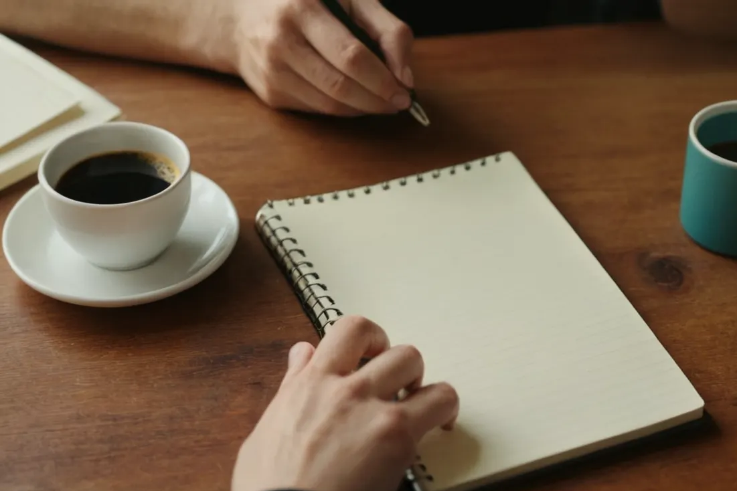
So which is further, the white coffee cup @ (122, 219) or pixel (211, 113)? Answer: Pixel (211, 113).
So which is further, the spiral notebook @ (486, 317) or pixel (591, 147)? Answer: Pixel (591, 147).
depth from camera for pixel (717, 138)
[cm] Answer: About 71.6 cm.
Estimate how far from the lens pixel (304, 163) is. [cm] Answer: About 76.9 cm.
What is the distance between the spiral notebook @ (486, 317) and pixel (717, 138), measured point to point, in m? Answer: About 0.171 m.
